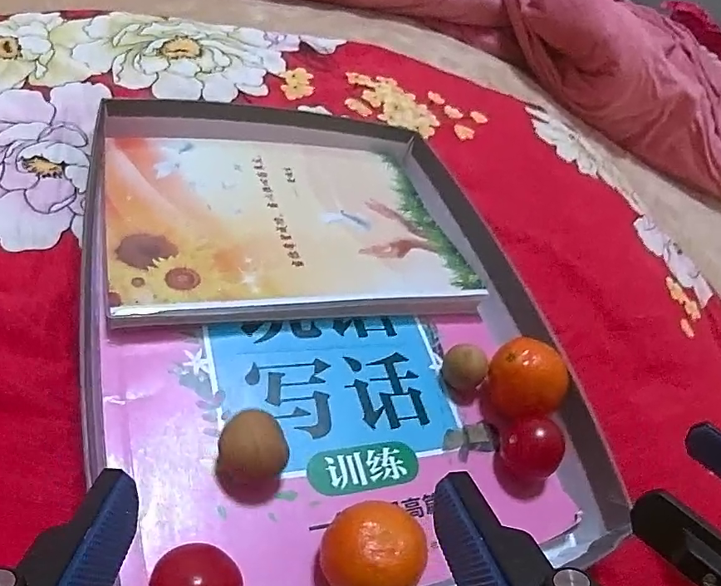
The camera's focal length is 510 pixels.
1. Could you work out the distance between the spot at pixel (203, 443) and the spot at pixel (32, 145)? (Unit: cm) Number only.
21.4
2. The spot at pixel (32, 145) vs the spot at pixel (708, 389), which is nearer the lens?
spot at pixel (32, 145)
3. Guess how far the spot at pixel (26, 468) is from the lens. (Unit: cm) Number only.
15.2
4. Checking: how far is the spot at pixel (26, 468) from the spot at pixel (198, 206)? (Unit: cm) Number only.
16.1
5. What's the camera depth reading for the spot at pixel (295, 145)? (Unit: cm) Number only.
33.5
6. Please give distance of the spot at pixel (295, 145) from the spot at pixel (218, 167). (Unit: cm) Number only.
6.4
